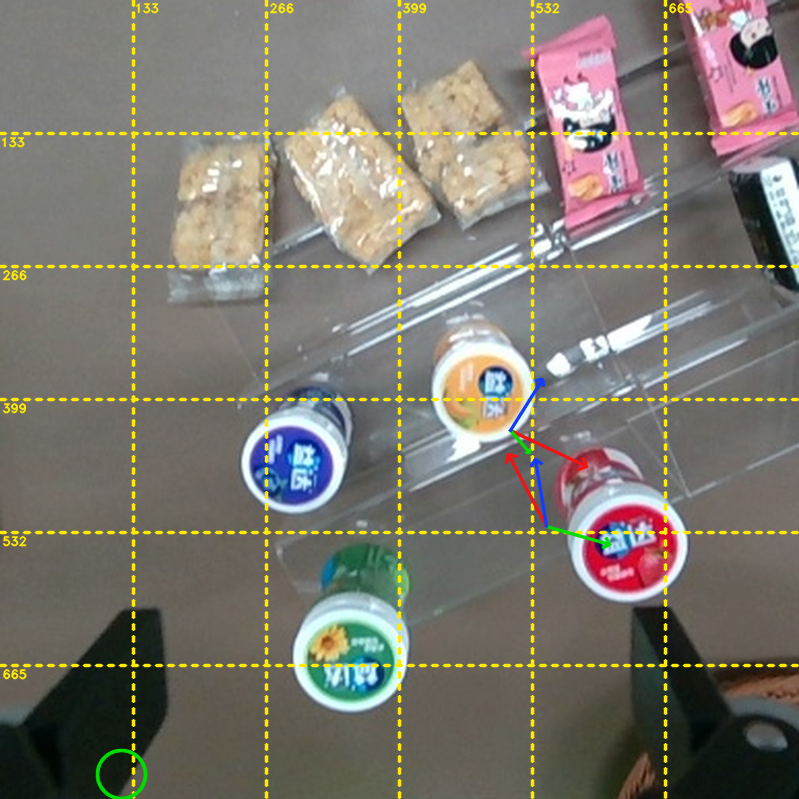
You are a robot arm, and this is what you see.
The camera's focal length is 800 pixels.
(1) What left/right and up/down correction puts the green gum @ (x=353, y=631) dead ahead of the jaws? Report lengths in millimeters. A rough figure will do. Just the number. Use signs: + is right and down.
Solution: (-39, +112)
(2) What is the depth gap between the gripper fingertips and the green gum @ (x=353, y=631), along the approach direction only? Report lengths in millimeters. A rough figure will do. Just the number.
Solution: 210
